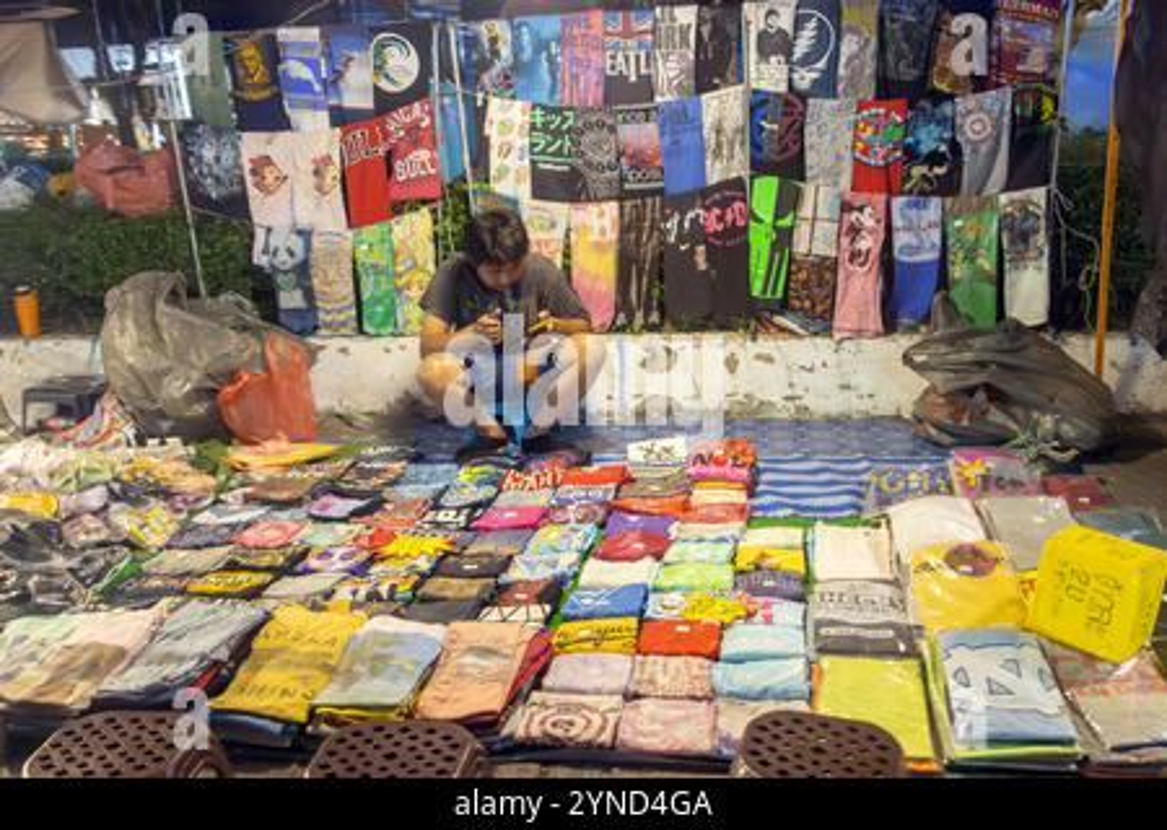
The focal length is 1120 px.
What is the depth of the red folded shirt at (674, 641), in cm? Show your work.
Edges: (637, 635), (720, 640)
Physical span ≈ 28.4 cm
Apparent span = sqrt((720 - 637)^2 + (640 - 635)^2) = 83 px
Distance = focal length * physical span / apparent span = 1120 * 28.4 / 83 = 383.2 cm
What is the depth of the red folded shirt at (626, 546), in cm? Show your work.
Edges: (596, 546), (668, 546)
Physical span ≈ 29.1 cm
Apparent span = 668 - 596 = 72 px
Distance = focal length * physical span / apparent span = 1120 * 29.1 / 72 = 452.7 cm
